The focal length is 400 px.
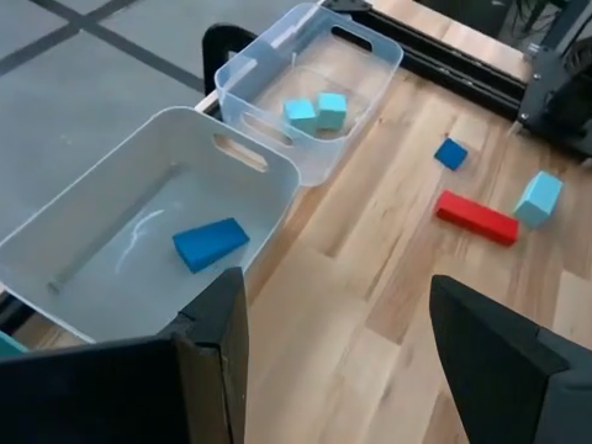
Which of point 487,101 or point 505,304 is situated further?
point 487,101

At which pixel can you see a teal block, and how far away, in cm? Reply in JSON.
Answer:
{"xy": [539, 196], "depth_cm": 42.1}

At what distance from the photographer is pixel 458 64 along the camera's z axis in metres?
0.563

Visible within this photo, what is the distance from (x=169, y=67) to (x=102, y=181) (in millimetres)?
1585

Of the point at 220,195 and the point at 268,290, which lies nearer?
the point at 268,290

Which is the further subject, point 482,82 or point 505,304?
point 482,82

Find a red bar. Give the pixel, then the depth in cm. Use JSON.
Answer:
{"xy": [476, 212], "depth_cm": 41.7}

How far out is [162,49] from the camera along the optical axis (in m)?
1.793

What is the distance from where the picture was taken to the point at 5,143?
1.437 m

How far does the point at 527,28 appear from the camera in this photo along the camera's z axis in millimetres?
2163

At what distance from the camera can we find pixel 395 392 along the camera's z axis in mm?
324

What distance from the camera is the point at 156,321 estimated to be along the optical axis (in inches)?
13.21

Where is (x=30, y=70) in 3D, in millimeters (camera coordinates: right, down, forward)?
(-1014, -580, 1633)

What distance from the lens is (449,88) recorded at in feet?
1.786

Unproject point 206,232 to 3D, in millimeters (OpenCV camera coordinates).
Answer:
(-79, 9, 366)

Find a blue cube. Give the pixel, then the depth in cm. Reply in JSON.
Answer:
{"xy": [452, 153], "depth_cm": 46.5}

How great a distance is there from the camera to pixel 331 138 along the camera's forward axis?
18.17 inches

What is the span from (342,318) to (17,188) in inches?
53.90

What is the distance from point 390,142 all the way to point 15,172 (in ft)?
4.475

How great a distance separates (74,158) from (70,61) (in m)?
0.519
